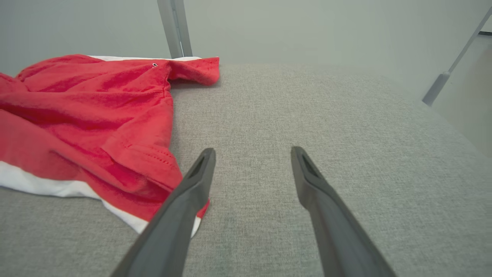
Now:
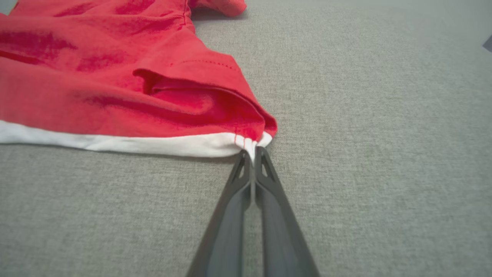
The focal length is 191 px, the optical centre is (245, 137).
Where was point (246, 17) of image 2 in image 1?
[219, 84]
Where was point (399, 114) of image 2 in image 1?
[338, 175]
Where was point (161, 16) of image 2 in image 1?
[143, 91]
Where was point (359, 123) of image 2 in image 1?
hidden
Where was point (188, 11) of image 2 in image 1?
[168, 86]
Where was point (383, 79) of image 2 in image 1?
[327, 143]
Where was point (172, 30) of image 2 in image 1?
[151, 103]
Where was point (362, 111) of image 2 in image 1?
hidden
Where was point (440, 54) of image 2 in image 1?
[378, 114]
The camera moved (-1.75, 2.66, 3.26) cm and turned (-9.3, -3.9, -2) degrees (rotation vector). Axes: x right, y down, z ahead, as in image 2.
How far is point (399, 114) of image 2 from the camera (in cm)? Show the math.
In image 1: (338, 175)
Lens distortion: small
Corrected for the turn = (338, 175) rotated by (9.3, 3.9, 2) degrees = (352, 148)
Parallax in x = 352 − 399 = -47 px
Pixels from centre = 352 − 245 = 107 px
Depth = (focal length × move right − pixels from centre × move ahead) ÷ parallax = (191 × (-1.75) − 107 × 3.26) ÷ (-47) = (-334.25 − 348.82) ÷ (-47) = -683.07 ÷ (-47) = 14.5 cm
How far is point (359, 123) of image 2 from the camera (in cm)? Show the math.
In image 1: hidden, so can't triangulate
Estimated depth ≈ 13.0 cm
